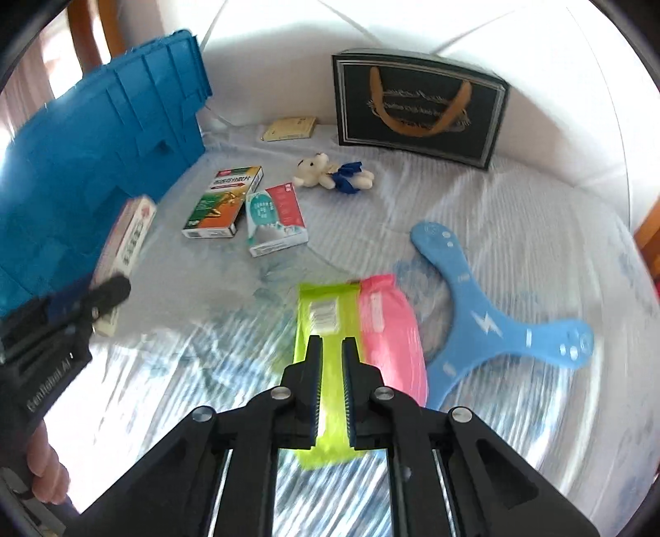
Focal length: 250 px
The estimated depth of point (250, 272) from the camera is 286 mm.
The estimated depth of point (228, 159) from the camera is 438 mm.
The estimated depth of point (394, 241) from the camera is 289 mm.
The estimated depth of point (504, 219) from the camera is 295 mm.
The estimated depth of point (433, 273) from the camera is 260 mm.
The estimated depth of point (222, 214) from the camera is 318 mm.
